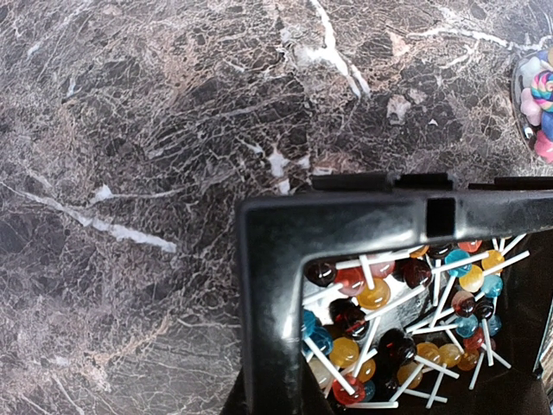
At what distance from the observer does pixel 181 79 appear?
0.118m

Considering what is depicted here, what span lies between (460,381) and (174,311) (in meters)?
0.157

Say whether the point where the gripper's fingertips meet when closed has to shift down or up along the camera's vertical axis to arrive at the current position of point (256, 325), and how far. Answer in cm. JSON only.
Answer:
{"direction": "up", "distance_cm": 3.5}

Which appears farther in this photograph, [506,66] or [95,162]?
[506,66]

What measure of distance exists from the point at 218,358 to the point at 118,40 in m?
0.160

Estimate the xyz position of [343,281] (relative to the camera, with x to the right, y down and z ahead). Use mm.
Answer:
(30, 29, 115)

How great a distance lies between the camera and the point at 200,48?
0.388 feet

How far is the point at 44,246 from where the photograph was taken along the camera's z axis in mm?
116

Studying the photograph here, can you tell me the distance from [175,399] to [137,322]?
49mm

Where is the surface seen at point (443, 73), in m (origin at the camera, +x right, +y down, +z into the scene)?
(0.096, -0.074, 0.132)

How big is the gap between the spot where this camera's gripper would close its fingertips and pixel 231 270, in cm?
4.8

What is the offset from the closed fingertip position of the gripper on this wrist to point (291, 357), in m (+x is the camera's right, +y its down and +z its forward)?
(0.001, -0.028, -0.045)

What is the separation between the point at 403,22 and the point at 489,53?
0.070 m

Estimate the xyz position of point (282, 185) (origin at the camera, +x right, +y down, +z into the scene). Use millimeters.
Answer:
(6, -10, 127)

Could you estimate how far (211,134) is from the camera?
122 mm

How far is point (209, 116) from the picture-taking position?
0.398 feet

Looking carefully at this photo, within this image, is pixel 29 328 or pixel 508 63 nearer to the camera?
pixel 29 328

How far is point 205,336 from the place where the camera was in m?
0.129

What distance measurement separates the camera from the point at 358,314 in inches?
4.64

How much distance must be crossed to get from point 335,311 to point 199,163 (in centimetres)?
8.7

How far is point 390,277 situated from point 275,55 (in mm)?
113

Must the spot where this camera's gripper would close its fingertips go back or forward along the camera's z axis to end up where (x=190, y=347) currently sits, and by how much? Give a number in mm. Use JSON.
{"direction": "forward", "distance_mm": 36}

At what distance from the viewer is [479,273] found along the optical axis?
0.126 metres

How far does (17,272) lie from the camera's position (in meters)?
0.115
